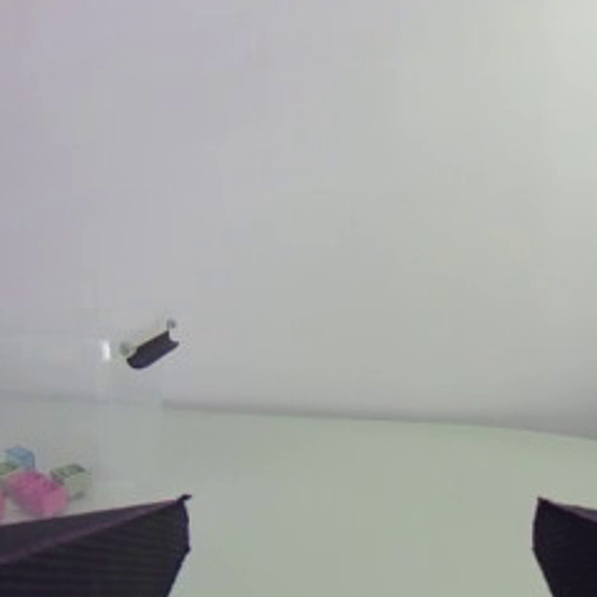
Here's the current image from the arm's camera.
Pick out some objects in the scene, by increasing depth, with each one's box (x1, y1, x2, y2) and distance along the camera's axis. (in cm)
green cube: [50, 463, 92, 500]; 39.7 cm
pink cube: [17, 478, 67, 517]; 40.2 cm

